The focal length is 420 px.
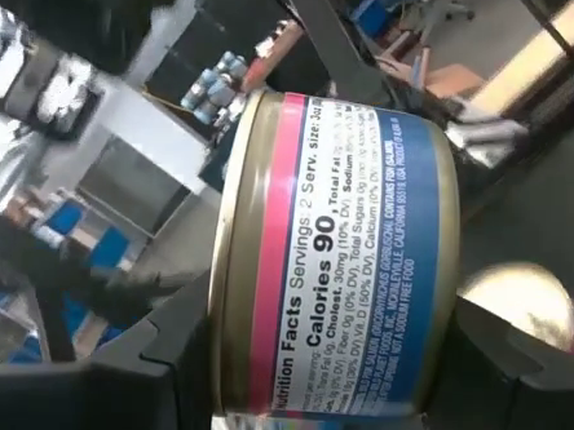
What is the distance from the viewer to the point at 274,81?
2705mm

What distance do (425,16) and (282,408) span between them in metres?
4.17

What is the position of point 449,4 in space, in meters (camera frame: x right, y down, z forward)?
(1.358, -1.767, 3.532)

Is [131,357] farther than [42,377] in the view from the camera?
Yes

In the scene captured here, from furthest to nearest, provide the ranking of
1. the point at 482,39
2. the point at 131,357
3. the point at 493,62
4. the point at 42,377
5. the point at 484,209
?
the point at 482,39, the point at 493,62, the point at 484,209, the point at 131,357, the point at 42,377

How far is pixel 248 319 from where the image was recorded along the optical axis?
0.08m

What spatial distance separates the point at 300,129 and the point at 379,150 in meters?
0.02

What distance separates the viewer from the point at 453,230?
80mm

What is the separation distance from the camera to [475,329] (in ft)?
0.24

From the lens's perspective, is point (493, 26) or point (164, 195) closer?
point (493, 26)

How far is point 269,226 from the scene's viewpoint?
0.08m

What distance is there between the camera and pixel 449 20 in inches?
135.15

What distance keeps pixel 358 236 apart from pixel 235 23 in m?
3.91

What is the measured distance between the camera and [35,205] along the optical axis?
380.8 centimetres

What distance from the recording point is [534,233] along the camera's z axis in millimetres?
357

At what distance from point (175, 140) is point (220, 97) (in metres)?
1.55

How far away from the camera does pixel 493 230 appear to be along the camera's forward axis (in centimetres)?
39.6

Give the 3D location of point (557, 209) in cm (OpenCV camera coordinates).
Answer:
(22.5, -0.4, 35.3)

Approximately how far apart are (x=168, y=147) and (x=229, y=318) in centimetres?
415.3

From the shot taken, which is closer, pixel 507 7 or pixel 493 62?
pixel 493 62

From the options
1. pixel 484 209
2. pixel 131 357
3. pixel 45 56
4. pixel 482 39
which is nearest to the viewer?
pixel 131 357

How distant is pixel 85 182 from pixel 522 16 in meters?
3.75

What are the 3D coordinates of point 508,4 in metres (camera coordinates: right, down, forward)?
(1.423, -1.354, 2.714)
